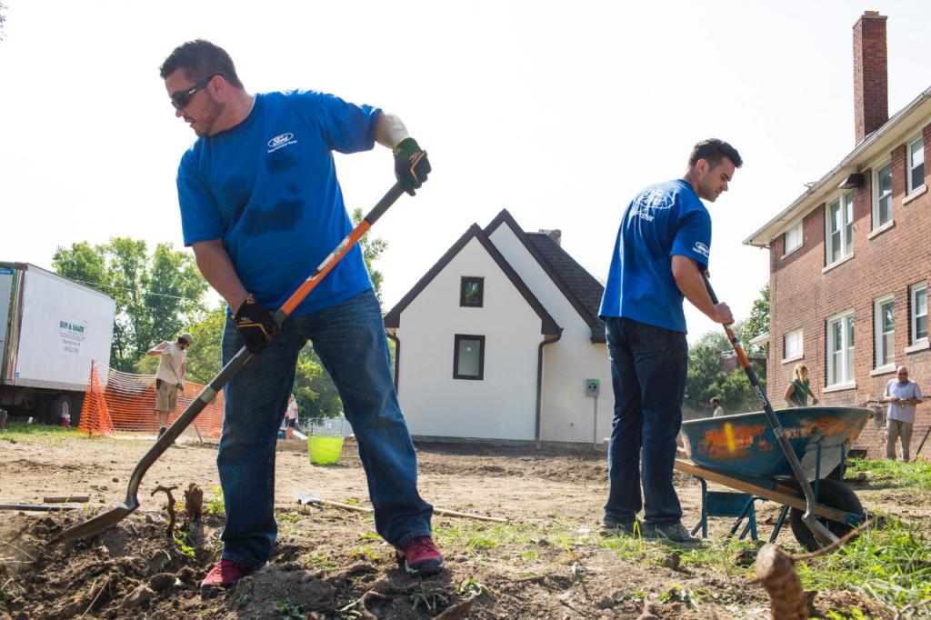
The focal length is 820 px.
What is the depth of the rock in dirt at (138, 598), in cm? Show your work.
Edge pixels: (124, 608), (150, 587)
Actual span: about 12.0 cm
Apparent span = sqrt((150 - 124)^2 + (608 - 587)^2) = 33 px
Distance from the camera = focal length * actual span / apparent span = 820 * 12.0 / 33 = 298.2 cm
